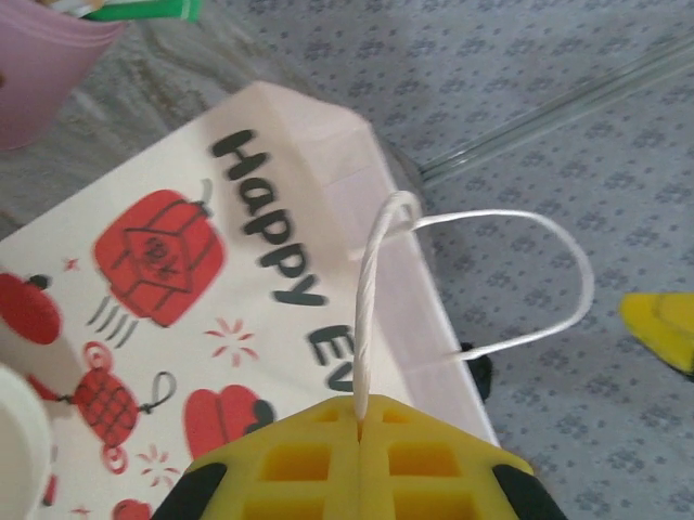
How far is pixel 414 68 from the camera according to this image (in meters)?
0.755

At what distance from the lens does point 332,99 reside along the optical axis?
2.585 feet

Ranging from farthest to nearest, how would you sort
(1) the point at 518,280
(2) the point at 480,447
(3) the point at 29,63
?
(1) the point at 518,280 → (3) the point at 29,63 → (2) the point at 480,447

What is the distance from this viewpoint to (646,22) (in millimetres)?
708

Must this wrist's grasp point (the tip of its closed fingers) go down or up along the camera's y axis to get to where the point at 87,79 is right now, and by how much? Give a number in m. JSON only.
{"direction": "up", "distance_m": 0.204}

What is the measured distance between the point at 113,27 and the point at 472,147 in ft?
2.729

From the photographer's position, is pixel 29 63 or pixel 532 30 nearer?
pixel 29 63

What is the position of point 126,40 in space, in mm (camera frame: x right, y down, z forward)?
(-238, -232, 442)

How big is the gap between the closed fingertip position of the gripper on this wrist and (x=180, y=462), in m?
0.127

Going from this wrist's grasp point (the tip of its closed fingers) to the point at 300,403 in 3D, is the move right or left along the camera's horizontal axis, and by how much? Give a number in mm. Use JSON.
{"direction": "left", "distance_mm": 21}

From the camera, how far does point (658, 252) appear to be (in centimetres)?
71.0

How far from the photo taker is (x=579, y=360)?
2.439 ft

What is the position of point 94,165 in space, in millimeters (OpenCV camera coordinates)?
(-228, -85, 373)

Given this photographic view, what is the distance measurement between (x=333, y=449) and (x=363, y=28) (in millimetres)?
723

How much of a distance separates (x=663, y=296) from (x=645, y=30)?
2.312 feet

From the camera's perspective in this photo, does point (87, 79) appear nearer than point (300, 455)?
No

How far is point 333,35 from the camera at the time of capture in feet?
2.216

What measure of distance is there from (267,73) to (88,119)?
1.006 ft

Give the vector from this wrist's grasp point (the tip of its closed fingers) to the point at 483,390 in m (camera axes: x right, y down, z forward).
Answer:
(0.179, 0.144, 0.490)

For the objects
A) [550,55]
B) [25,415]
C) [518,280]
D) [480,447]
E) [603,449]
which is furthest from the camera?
[518,280]

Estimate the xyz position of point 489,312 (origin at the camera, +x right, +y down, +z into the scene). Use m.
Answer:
(0.281, 0.106, 0.870)

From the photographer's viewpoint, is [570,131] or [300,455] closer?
[300,455]

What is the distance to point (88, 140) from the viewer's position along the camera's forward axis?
37.6 cm

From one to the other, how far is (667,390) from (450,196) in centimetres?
55.8

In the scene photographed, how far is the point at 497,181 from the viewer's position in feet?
3.064

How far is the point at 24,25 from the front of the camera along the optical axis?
0.222m

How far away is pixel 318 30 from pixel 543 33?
37.8 cm
